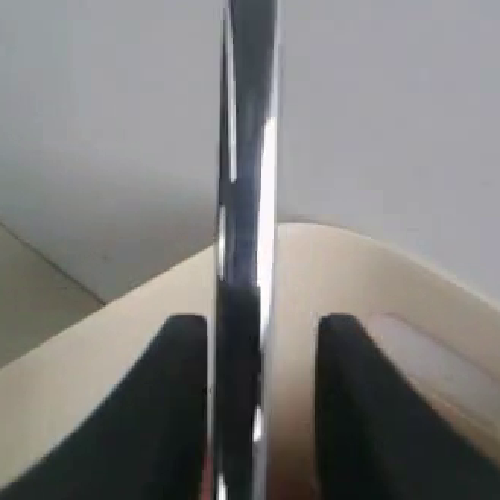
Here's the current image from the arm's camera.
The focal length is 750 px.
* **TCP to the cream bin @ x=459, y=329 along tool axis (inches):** 5.6
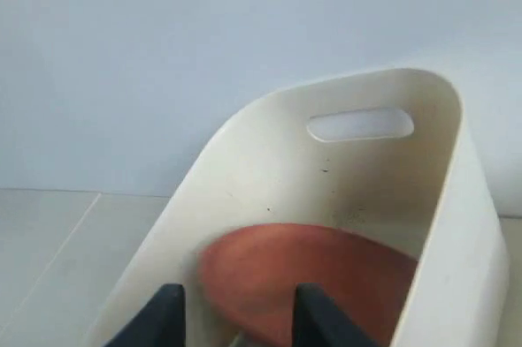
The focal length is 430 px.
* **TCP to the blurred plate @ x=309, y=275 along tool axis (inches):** 5.3
